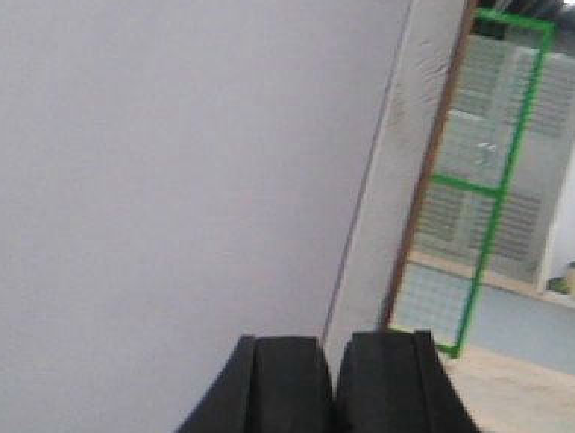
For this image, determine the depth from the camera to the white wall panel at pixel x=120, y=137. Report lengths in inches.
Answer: Roughly 20.3 inches.
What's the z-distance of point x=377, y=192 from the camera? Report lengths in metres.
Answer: Roughly 0.491 metres.
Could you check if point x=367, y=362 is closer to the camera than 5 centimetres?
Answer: No.
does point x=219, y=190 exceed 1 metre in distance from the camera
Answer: No.
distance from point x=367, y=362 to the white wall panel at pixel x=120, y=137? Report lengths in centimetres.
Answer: Roughly 44.0 centimetres.
